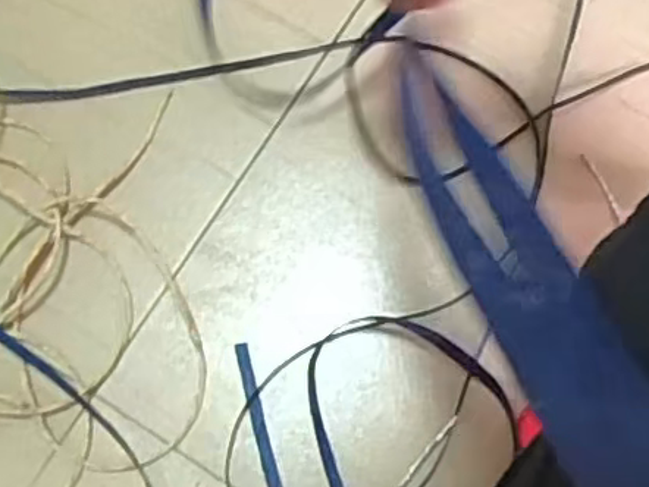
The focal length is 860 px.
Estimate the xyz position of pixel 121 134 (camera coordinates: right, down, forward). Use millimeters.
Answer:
(-194, -104, 812)

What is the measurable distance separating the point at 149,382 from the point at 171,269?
0.332 ft

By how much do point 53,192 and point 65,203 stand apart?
0.021m

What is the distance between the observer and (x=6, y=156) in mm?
800

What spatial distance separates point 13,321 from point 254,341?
0.213 metres

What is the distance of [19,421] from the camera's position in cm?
73.5

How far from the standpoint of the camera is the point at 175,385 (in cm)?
75.1

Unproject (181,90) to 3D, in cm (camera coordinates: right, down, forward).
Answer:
(-13.7, -14.7, 81.4)

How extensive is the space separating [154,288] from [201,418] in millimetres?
122

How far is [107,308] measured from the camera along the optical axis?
78.3 cm

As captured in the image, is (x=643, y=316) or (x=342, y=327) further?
(x=342, y=327)

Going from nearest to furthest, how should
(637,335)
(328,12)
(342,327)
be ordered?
1. (637,335)
2. (342,327)
3. (328,12)

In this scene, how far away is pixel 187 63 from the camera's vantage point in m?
0.821

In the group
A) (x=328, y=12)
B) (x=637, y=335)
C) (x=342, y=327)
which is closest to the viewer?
(x=637, y=335)

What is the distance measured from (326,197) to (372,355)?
153mm

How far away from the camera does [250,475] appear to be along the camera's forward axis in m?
0.739

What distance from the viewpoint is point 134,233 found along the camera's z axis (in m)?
0.776

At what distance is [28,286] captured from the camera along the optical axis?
0.758 meters

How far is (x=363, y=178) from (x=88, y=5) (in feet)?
1.069

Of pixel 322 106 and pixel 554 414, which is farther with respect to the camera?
pixel 322 106

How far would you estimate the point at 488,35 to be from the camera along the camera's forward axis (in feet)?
2.699

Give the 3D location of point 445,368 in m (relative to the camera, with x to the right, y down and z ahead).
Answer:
(0.104, 0.108, 0.746)
